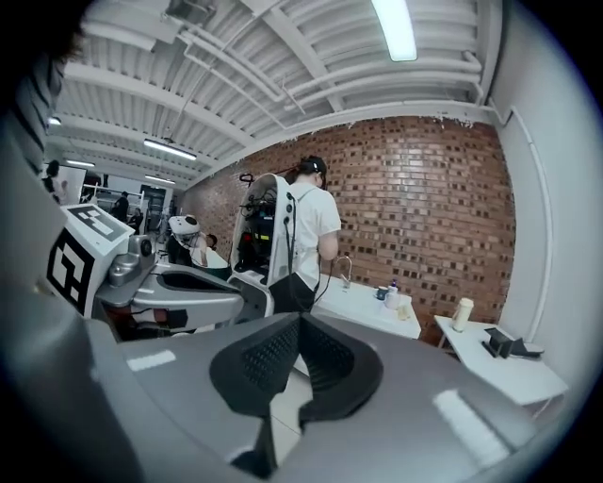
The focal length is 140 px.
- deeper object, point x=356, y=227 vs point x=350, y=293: Point x=356, y=227.
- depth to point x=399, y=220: 38.8 inches.
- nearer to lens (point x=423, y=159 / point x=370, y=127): Point x=423, y=159.
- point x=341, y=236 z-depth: 48.8 inches.
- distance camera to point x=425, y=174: 34.1 inches.
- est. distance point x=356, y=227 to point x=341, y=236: 6.0 inches.
